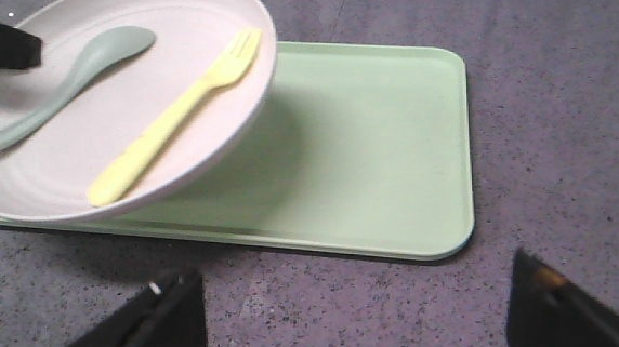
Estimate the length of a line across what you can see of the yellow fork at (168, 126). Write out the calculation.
Actual size ≈ 16.3 cm
Opposite edges: (93, 204), (260, 34)
Size in pixels = √((260 - 93)² + (204 - 34)²) = 238 px
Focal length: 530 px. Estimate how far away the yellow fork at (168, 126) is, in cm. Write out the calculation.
Depth = focal length × actual size / size in pixels = 530 × 16.3 / 238 = 36.3 cm
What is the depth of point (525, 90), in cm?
49.4
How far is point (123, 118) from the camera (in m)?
0.388
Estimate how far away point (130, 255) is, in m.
0.364
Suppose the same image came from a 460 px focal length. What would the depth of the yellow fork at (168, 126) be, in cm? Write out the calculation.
Depth = focal length × actual size / size in pixels = 460 × 16.3 / 238 = 31.5 cm
